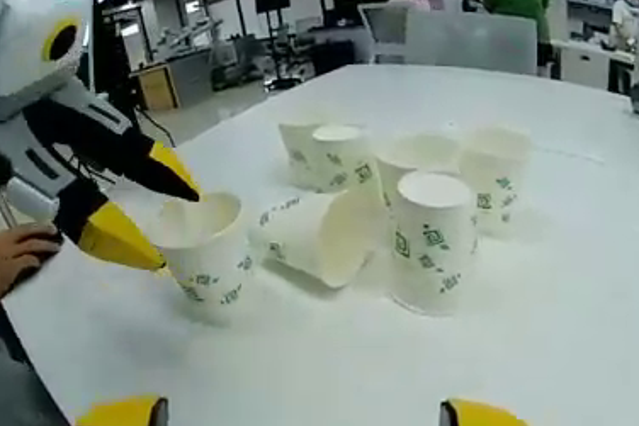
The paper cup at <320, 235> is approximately 6 centimeters in width.
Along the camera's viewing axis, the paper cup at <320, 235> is 25 centimeters out.
